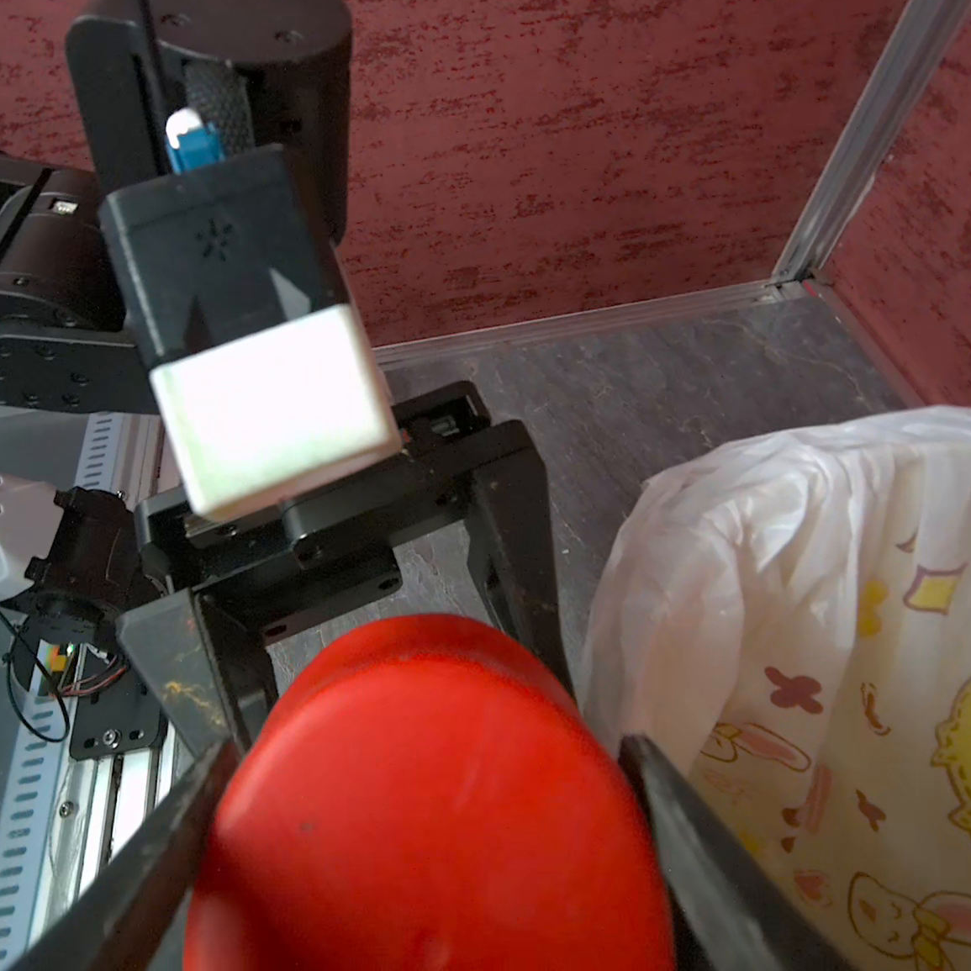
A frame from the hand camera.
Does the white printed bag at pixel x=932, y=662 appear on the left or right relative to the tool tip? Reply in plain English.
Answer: The lateral correction needed for the white printed bag is to the right.
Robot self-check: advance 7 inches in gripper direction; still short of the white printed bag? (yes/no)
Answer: no
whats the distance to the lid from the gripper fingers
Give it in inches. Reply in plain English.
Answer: The Euclidean distance from the gripper fingertips to the lid is 1.0 inches.
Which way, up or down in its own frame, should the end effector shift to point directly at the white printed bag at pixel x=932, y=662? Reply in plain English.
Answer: For pointing at the white printed bag at pixel x=932, y=662, the required vertical shift in the end effector's frame is down.
